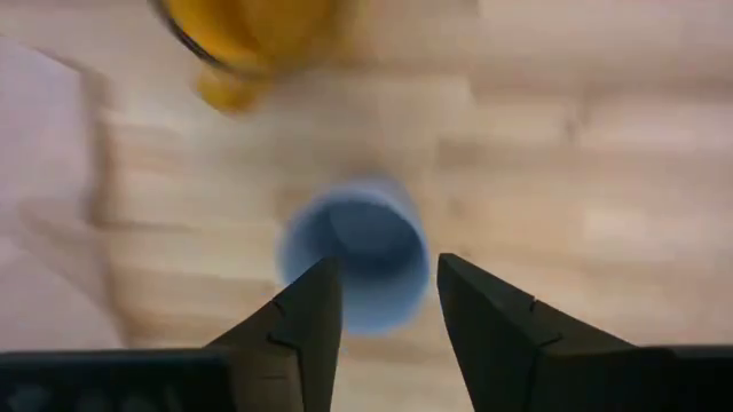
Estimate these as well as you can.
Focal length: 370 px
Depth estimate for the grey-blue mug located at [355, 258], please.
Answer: 0.281 m
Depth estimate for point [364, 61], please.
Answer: 0.269 m
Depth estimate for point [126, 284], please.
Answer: 0.355 m
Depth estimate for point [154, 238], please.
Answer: 0.335 m
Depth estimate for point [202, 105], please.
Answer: 0.296 m
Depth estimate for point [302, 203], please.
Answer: 0.307 m
